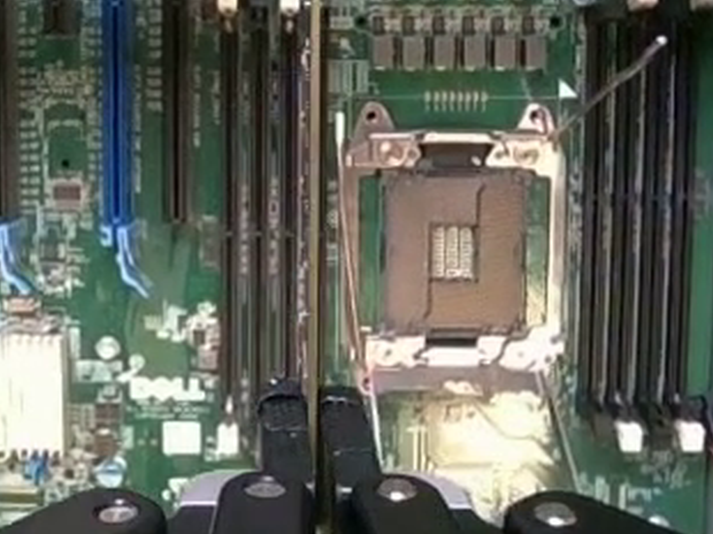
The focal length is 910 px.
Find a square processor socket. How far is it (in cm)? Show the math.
Location: (454, 229)
Opposite edges: (453, 337), (456, 176)
Span in the image = √((456 - 453)² + (337 - 176)²) = 161 px
Actual span ≈ 5.6 cm
Depth = focal length × actual span / span in the image = 910 × 5.6 / 161 = 31.7 cm
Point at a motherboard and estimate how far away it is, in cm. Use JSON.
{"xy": [198, 120], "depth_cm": 31.4}
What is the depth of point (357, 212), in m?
0.31
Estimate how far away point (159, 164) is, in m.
0.32
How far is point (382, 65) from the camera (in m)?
0.31
